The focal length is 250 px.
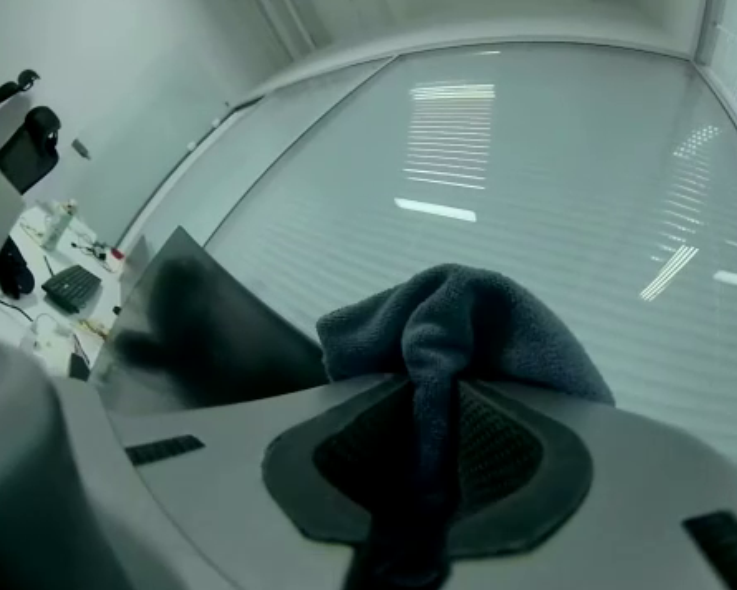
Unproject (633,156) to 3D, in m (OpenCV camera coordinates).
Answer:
(0.456, -0.230, 0.237)

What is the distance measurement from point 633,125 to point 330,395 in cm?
66.9

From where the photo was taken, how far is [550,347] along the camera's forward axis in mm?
74

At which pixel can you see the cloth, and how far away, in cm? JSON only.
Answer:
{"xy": [456, 324], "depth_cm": 9.2}

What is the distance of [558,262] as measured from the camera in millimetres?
266

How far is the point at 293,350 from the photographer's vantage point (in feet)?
0.55

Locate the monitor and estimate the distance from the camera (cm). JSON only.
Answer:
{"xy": [207, 314], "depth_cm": 22.8}

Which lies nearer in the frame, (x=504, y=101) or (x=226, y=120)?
(x=504, y=101)

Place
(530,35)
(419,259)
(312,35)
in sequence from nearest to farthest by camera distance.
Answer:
(419,259), (530,35), (312,35)

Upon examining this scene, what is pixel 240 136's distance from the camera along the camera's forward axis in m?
1.29

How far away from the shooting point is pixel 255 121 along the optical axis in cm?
132.9

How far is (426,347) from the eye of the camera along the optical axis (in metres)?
0.10

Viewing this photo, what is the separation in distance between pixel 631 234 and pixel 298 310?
1.772ft

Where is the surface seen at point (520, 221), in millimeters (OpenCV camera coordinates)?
(224, -106, 314)

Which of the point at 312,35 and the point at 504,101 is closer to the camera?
the point at 504,101

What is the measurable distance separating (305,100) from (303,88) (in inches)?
12.67

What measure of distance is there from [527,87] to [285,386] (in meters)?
0.80

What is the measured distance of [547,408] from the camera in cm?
6.2

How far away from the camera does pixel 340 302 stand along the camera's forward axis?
1.353 feet
